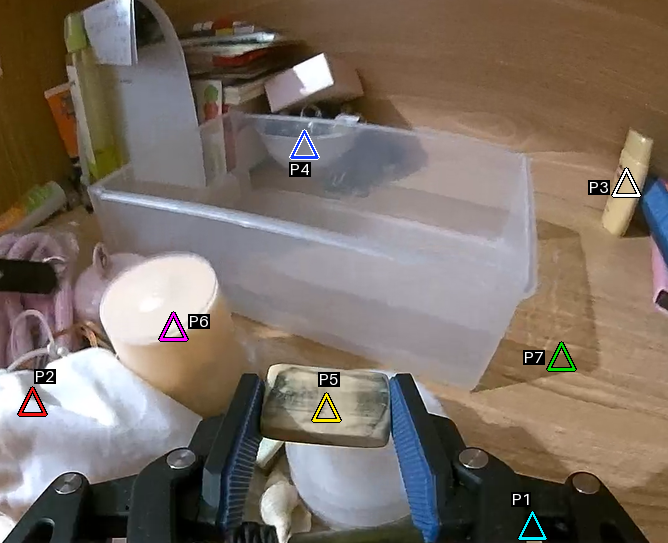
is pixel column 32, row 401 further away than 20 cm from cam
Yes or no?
no
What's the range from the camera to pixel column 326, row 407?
Maybe 11.1 cm.
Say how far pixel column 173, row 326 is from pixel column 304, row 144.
Roughly 22.6 cm.
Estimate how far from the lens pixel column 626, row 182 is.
Pixel column 626, row 182 sits about 26.7 cm away.
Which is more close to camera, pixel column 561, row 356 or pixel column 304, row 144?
Pixel column 561, row 356, it seems.
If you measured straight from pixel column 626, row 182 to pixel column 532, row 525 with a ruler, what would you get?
Around 33.1 cm.
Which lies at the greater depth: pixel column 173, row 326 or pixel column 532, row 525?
That would be pixel column 173, row 326.
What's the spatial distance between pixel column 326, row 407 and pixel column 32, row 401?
About 10.8 cm apart.
